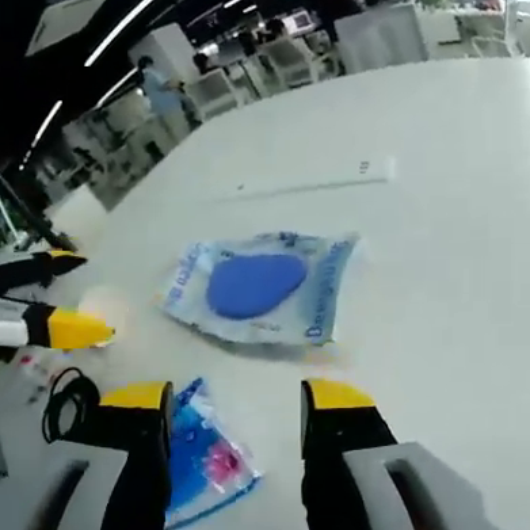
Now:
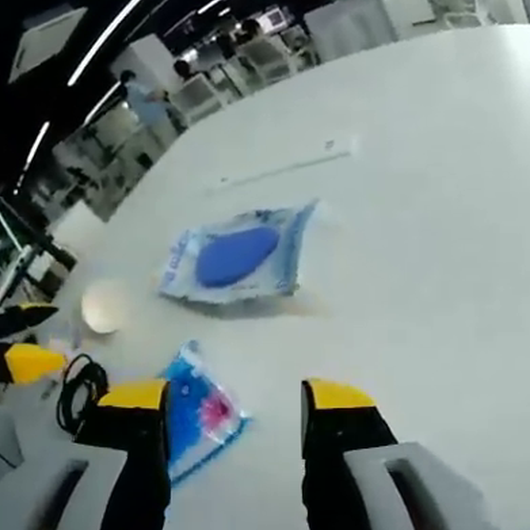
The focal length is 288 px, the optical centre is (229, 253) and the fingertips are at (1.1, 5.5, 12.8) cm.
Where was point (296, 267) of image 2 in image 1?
[332, 317]
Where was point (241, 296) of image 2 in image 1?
[261, 338]
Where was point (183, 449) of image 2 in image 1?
[186, 496]
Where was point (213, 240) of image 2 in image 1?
[229, 258]
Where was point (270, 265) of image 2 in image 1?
[297, 304]
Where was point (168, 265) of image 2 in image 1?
[175, 280]
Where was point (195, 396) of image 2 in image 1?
[201, 444]
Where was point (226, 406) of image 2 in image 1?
[236, 459]
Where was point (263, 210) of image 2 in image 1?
[289, 234]
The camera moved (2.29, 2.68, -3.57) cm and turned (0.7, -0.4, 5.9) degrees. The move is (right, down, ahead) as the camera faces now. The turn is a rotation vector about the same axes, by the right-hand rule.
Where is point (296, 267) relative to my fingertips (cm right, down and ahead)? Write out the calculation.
In image 1: (332, 317)
Lens distortion: too large to triangulate
Estimated depth: about 21.4 cm
Right of the camera = (x - centre x) * depth / focal length = (296 - 229) * 21.4 / 288 = 5.0 cm
Down from the camera = (y - centre y) * depth / focal length = (267 - 253) * 21.4 / 288 = 1.0 cm
From the fingertips = (right, down, depth) - fingertips = (5.0, 1.0, 21.4) - (1.1, 5.5, 12.8) = (3.9, -4.5, 8.6) cm
Would the fingertips close on that exact spot? no
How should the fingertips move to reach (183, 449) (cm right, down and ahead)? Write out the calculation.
In image 1: (186, 496)
Lens distortion: too large to triangulate
Estimated depth: about 18.3 cm
Right of the camera: about -3.5 cm
Down from the camera: about 15.2 cm
From the fingertips = (right, down, depth) - fingertips = (-3.5, 15.2, 18.3) - (1.1, 5.5, 12.8) = (-4.6, 9.7, 5.5) cm
Would the fingertips close on that exact spot? no
